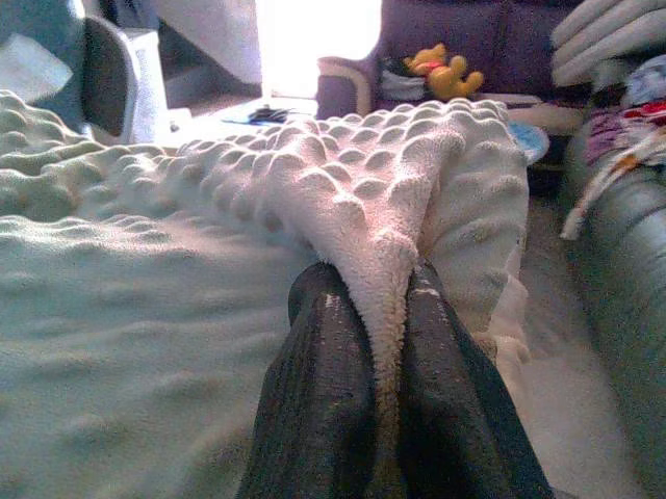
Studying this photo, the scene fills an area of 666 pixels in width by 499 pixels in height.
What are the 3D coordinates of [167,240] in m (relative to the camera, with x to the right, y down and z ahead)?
(-0.048, -0.002, 0.122)

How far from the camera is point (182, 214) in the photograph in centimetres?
14.2

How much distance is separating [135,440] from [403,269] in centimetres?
5.8

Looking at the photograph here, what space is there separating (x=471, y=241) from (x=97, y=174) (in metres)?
0.146

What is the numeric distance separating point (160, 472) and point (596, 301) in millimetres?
1105

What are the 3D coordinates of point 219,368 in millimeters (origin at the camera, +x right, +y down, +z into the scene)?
(-24, 26, 90)

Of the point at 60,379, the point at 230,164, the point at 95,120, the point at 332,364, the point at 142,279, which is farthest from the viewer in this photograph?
the point at 95,120

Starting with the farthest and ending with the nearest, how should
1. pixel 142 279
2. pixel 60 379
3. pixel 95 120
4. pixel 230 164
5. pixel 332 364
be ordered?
pixel 95 120 → pixel 230 164 → pixel 142 279 → pixel 60 379 → pixel 332 364

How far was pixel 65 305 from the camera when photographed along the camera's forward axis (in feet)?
0.338

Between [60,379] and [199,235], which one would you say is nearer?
[60,379]

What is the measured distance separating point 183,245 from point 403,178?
0.063 metres

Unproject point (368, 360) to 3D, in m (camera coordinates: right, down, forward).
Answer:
(0.005, 0.017, 0.063)

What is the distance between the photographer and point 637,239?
2.767 ft

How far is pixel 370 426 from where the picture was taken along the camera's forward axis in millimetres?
59

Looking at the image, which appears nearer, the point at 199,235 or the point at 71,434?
the point at 71,434

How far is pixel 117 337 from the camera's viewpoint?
0.311 ft

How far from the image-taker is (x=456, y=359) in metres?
0.062

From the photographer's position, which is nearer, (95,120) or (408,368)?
(408,368)

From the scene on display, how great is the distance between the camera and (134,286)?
0.106 m

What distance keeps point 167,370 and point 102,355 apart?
1.5 centimetres

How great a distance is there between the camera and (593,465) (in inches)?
33.34

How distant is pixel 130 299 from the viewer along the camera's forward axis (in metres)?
0.104
